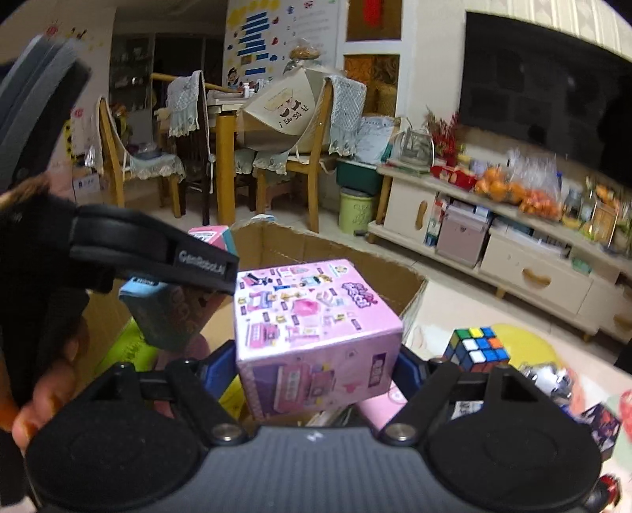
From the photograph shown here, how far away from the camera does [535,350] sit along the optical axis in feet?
0.98

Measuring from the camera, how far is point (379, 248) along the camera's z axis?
146.2 centimetres

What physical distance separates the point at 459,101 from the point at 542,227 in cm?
72.1

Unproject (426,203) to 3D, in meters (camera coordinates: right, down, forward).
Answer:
(0.494, -0.326, 1.218)

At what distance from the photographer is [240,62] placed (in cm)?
198.6

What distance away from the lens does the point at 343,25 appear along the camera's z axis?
1.31m

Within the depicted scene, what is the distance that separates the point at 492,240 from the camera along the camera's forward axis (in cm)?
104.9

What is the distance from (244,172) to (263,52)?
1.20 m

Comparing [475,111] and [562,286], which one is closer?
[562,286]

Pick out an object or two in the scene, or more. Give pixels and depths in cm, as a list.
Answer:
- TV cabinet [513,252]: 100.2 cm

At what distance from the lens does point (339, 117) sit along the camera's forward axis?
126.1 centimetres

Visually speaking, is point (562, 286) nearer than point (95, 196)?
Yes

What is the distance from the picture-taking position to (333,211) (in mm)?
1821

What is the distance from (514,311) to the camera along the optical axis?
41.22 inches

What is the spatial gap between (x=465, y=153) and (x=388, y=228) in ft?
1.86

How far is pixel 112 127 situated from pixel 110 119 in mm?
55

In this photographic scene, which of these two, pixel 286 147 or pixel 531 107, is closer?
pixel 531 107

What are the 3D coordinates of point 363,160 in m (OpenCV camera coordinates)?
(0.258, -0.620, 1.482)
